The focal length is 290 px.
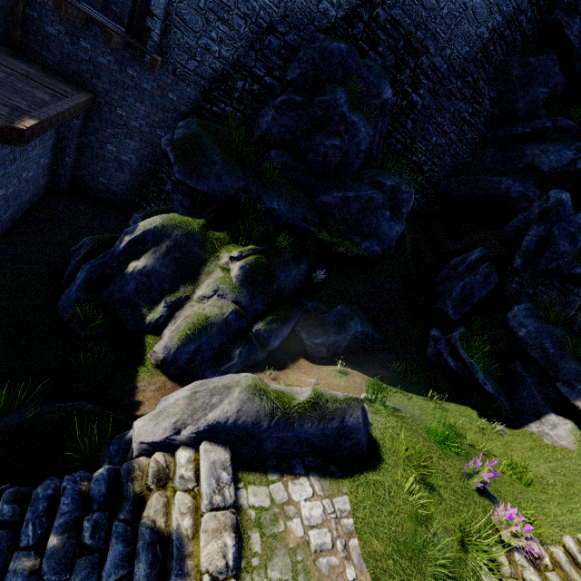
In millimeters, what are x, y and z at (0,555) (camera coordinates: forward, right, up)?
(3193, -3188, -2909)

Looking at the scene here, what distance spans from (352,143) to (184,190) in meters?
6.53

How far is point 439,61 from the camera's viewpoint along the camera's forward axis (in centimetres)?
1362

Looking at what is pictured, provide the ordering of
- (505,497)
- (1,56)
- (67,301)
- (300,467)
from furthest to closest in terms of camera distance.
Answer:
(1,56) > (67,301) > (505,497) > (300,467)

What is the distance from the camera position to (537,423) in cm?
764

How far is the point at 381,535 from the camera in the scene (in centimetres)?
438

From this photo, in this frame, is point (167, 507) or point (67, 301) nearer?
point (167, 507)

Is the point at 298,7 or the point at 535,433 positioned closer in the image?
the point at 535,433

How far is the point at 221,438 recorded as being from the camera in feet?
13.5

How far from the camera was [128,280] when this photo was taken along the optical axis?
773 centimetres

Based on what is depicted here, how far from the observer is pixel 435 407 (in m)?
8.49

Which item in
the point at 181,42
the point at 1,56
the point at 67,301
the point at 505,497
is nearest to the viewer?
the point at 505,497

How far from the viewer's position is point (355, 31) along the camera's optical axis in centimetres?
1214

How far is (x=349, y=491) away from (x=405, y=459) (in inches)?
59.2

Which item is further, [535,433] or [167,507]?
[535,433]

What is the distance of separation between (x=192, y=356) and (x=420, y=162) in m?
15.5

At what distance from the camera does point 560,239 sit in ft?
39.2

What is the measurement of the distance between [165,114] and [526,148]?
18282 mm

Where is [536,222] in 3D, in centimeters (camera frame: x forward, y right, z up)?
(1337, 1134, 311)

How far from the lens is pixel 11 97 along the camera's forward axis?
6789mm

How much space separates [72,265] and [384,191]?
11617 mm

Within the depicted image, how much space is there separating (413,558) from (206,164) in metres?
10.5

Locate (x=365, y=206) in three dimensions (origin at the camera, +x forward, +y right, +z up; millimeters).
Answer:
(11477, 2959, 3317)
